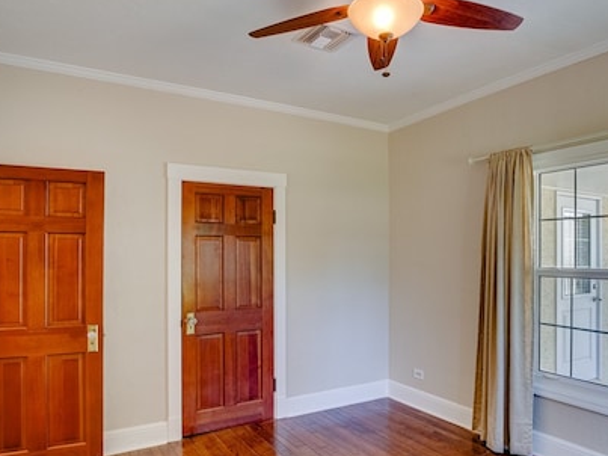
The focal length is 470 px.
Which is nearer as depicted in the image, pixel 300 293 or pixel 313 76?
pixel 313 76

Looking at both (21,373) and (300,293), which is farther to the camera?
(300,293)

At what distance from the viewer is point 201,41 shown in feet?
10.2

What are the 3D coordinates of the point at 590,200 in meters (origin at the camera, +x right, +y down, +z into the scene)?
(1.98, -0.19, 3.13)

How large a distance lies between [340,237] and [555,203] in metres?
1.96

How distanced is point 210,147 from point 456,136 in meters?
2.09

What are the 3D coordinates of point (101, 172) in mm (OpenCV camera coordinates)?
(-1408, -379, 3476)

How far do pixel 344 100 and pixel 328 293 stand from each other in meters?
1.77

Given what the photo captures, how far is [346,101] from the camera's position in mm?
4181

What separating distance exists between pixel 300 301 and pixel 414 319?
111 centimetres

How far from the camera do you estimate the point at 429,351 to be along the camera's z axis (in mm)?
4255

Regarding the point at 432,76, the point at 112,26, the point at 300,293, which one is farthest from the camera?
the point at 300,293

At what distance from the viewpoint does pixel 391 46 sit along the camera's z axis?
236 cm

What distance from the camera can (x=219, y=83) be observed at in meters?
3.84

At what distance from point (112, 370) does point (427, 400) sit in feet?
8.83

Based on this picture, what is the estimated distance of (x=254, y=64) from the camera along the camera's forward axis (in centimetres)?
343

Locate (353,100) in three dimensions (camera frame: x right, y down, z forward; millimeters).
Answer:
(442, -1095, 4137)

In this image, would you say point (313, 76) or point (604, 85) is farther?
point (313, 76)

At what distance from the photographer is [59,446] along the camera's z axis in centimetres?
326

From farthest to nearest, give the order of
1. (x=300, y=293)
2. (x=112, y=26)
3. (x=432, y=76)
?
(x=300, y=293) → (x=432, y=76) → (x=112, y=26)

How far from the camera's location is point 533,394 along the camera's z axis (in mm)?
3215

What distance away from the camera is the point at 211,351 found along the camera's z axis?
3940 millimetres

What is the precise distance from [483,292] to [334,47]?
2.05m
